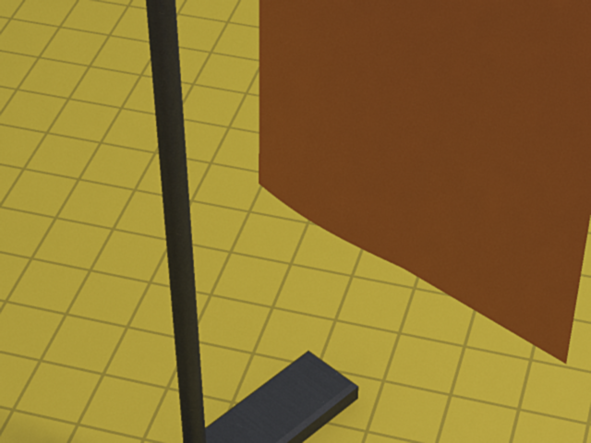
[request] From this vantage point, how far off is the spot at pixel (379, 248)? Reply in plain English.
[reply] Depth: 17.6 inches.
[request] How far back from the lens is the spot at pixel (293, 398)? Reply in plain English.
[reply] Close to 26.3 inches.
[request] Checking: how far is the spot at pixel (0, 313) from the spot at pixel (129, 353)? Reply in plain English.
[reply] The distance is about 2.6 inches.
[request] I want to know how far the spot at pixel (293, 398) is from the spot at pixel (249, 148). Reply in plain English.
[reply] Around 7.2 inches.
[request] More than 41 inches between the camera and the spot at pixel (164, 329)?
[reply] no
[request] From the viewpoint of this shot, is the spot at pixel (448, 298) under 53 inches away?
[reply] yes
[request] Could you estimate how far the spot at pixel (129, 353) is from the camera? Reply in plain English.
[reply] About 27.7 inches from the camera.
